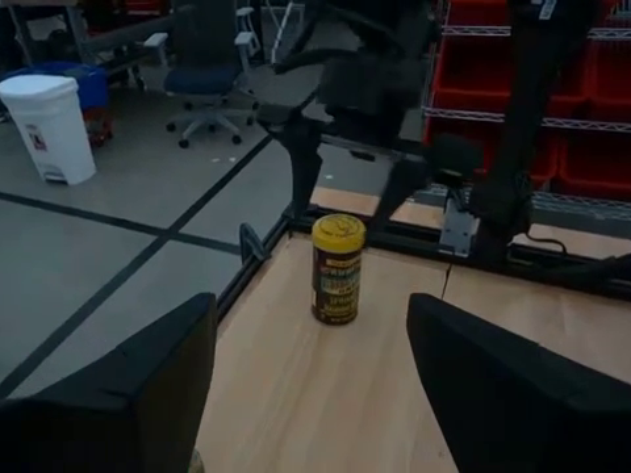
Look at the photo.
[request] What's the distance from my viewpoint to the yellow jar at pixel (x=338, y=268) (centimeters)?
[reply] Maybe 40.3 centimeters.
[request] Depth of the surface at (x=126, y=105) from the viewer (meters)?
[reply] It's roughly 3.751 meters from the lens.
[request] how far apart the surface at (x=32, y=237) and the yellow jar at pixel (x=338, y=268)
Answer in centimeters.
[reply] Close to 229.7 centimeters.
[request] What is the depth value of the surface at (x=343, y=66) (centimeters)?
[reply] Roughly 30.4 centimeters.
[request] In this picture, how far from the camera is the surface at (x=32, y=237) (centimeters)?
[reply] 212.0 centimeters or so.
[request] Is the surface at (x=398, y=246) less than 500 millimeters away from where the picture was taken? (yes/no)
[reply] No
